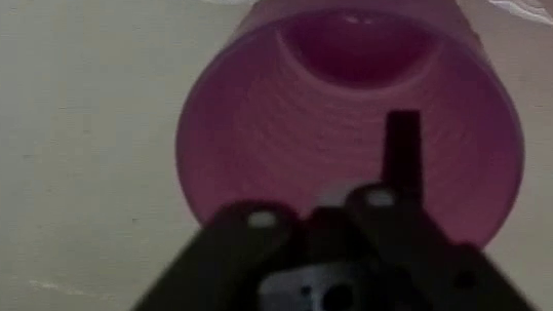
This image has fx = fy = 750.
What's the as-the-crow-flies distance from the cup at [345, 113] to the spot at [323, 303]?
Around 12.6 cm.
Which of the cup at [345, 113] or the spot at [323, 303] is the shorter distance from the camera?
The spot at [323, 303].
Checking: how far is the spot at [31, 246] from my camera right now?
Around 31.2 cm.
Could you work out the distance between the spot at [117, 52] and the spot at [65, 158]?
Around 4.9 cm.
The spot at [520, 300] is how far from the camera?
Around 9.1 cm.
